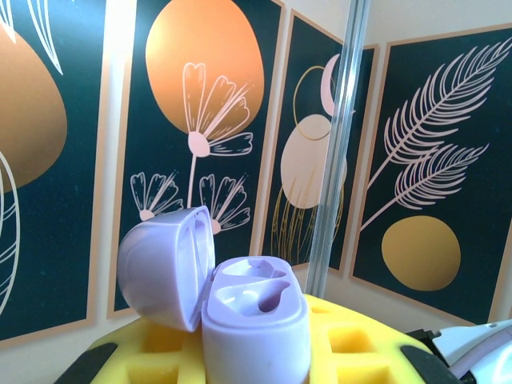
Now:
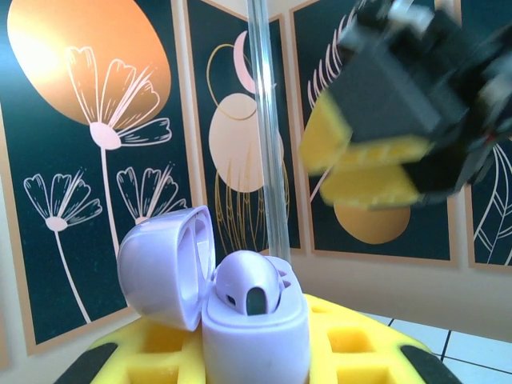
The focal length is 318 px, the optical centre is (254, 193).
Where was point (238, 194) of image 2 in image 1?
[295, 209]
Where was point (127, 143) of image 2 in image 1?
[214, 152]
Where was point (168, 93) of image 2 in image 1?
[257, 109]
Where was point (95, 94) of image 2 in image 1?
[199, 106]
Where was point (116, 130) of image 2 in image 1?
[208, 139]
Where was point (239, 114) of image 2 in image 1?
[313, 134]
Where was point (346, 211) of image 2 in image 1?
[393, 249]
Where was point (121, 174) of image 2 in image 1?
[203, 180]
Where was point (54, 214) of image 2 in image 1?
[147, 208]
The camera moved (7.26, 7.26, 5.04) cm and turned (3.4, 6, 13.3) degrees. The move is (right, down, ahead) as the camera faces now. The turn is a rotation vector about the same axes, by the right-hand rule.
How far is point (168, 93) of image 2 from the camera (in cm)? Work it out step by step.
In image 1: (257, 109)
Lens distortion: small
With the camera's turn undone = (257, 109) rotated by (-3.4, -6, -13.3) degrees = (207, 134)
Shift in y = 134 − 93 = 41 px
Pixels from centre = 134 − 193 = -59 px
Depth = (focal length × move down − pixels from centre × move ahead) ÷ shift = (318 × 7.26 − (-59) × 5.04) ÷ 41 = (2308.68 − (-297.36)) ÷ 41 = 2606.04 ÷ 41 = 63.6 cm
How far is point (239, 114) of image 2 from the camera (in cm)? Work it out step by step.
In image 1: (313, 134)
Lens distortion: small
With the camera's turn undone = (313, 134) rotated by (-3.4, -6, -13.3) degrees = (266, 146)
Shift in y = 146 − 114 = 32 px
Pixels from centre = 146 − 193 = -47 px
Depth = (focal length × move down − pixels from centre × move ahead) ÷ shift = (318 × 7.26 − (-47) × 5.04) ÷ 32 = (2308.68 − (-236.88)) ÷ 32 = 2545.56 ÷ 32 = 79.5 cm
